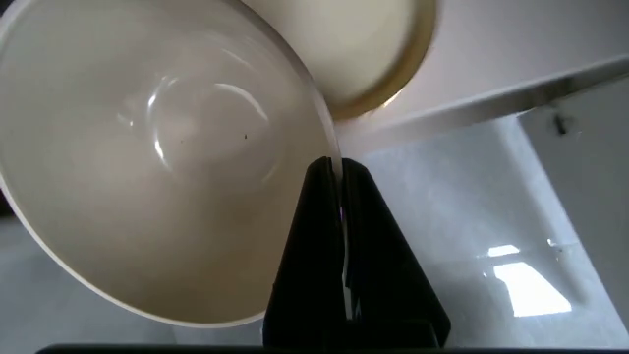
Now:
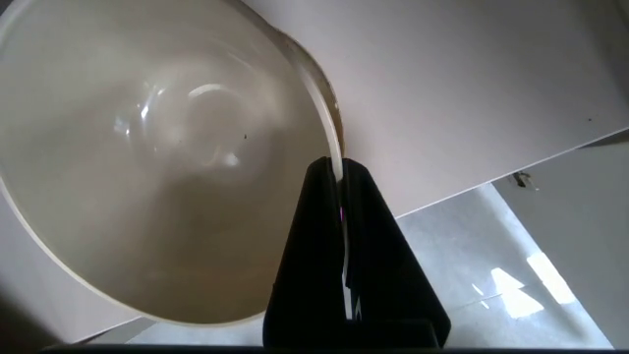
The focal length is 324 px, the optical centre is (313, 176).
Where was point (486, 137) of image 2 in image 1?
[559, 38]
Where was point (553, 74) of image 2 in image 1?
out of view
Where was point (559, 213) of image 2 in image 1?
[594, 161]
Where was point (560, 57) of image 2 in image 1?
out of view
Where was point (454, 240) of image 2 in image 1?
[477, 198]
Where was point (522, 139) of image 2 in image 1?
[593, 42]
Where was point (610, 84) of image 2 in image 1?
out of view
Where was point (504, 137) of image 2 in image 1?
[576, 39]
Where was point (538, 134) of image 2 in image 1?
[609, 39]
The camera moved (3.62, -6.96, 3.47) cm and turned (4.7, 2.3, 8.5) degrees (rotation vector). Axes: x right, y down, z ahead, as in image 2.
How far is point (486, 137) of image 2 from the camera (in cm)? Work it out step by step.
Match in image 1: (559, 38)
Lens distortion: small
With the camera's turn undone = (559, 38) rotated by (-4.7, -2.3, -8.5) degrees = (512, 40)
Disparity in y = 40 - 137 = -97 px
Pixels from centre = 40 - 176 = -136 px
Depth = (focal length × move down - pixels from centre × move ahead) / disparity = (324 × (-6.96) - (-136) × 3.47) / (-97) = (-2255.04 - (-471.92)) / (-97) = -1783.12 / (-97) = 18.4 cm
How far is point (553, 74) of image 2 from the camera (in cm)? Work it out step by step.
Match in image 1: out of view, so can't triangulate
Depth ≈ 17.9 cm
